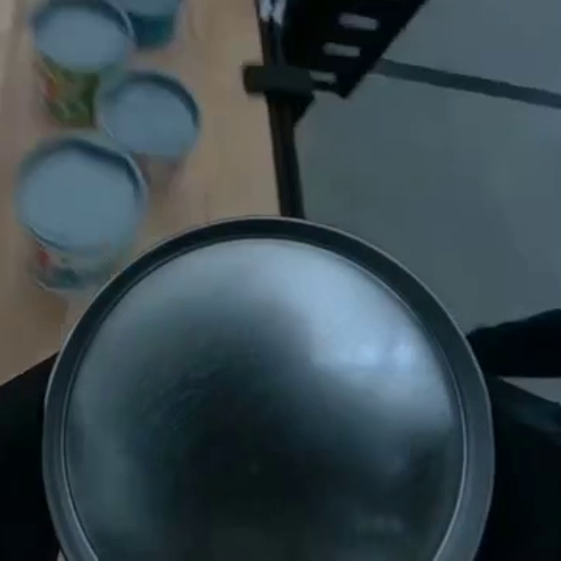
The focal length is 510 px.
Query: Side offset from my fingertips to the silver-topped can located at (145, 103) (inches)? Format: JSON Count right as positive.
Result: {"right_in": -2.1}
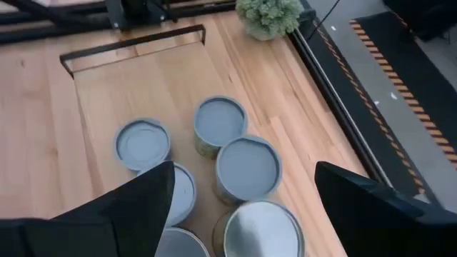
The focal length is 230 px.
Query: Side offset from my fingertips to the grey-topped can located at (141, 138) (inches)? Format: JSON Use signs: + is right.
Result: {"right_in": -4.3}
